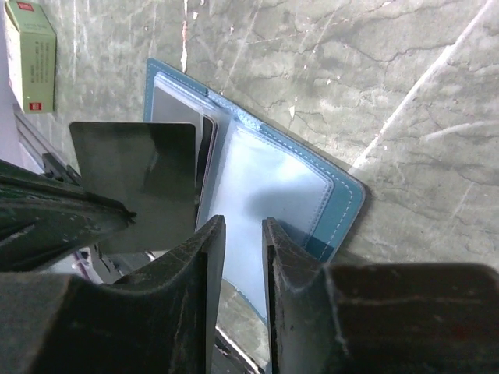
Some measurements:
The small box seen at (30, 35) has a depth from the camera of 30.7 cm.
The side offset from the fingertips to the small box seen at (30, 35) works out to 22.6 cm to the left.
